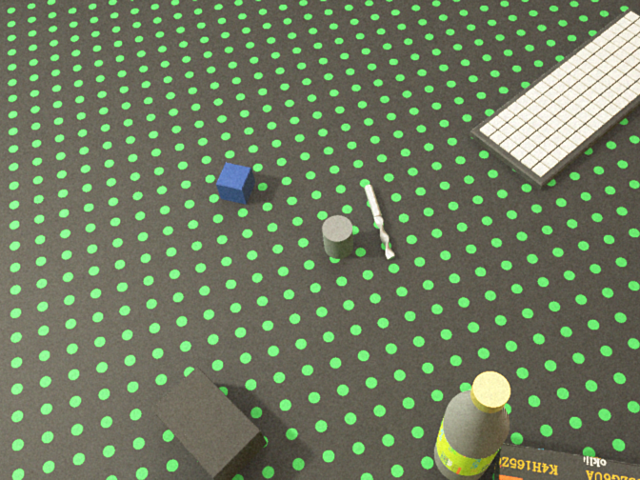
Q1. The bottle near (473, 429) or the keyboard near (583, 97): which one is nearer the camera?
A1. The bottle is nearer the lens.

Q2. Identify whichever of the cube near (235, 183) and the spot at pixel (165, 36) lies farther from the camera.
A2. The spot at pixel (165, 36) is more distant.

Q3. Tell me the distance between the camera and the spot at pixel (442, 158). No need to be exact.
A3. Maybe 97 cm.

